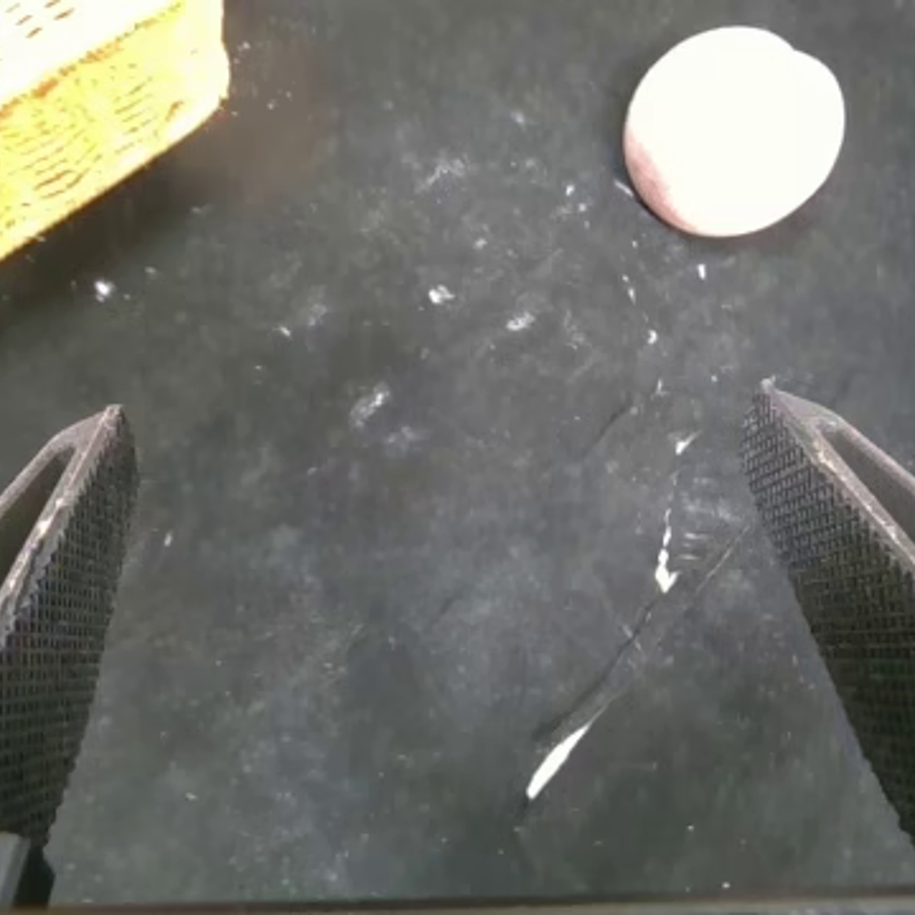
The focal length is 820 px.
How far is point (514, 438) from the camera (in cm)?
26.8
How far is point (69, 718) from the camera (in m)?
0.095
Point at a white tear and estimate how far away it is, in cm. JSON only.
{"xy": [550, 766], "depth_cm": 24.5}
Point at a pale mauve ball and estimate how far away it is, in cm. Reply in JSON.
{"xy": [735, 115], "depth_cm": 27.1}
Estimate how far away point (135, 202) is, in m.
0.262
